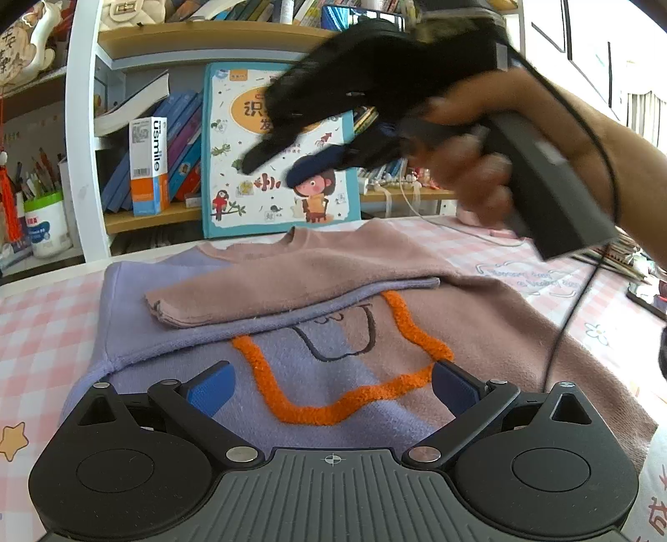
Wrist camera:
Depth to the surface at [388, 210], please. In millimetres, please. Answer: 565 mm
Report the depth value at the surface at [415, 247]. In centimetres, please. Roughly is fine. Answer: 34 cm
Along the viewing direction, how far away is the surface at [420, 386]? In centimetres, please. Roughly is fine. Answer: 18 cm
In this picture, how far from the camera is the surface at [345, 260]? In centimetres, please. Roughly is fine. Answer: 30 cm
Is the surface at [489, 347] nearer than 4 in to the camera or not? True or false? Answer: false
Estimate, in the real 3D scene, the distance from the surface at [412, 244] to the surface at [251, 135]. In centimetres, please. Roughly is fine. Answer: 28 cm
